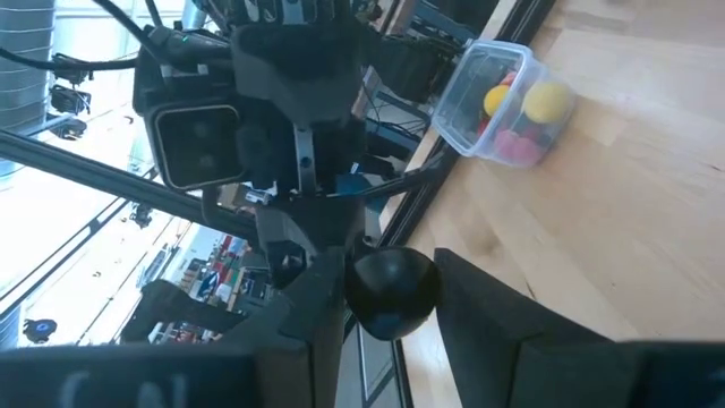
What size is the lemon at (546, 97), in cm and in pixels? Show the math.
Real size ~ 4.1 cm
Edge pixels: (546, 82), (546, 122)
Size in the image = 122 - 82 = 40 px
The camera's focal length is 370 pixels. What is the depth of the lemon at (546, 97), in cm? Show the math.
Distance = focal length * real size / size in the image = 370 * 4.1 / 40 = 37.9 cm
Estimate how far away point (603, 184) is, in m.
0.32
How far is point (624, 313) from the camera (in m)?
0.26
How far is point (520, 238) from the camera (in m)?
0.39
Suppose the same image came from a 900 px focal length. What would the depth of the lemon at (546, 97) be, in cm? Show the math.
Distance = focal length * real size / size in the image = 900 * 4.1 / 40 = 92.2 cm
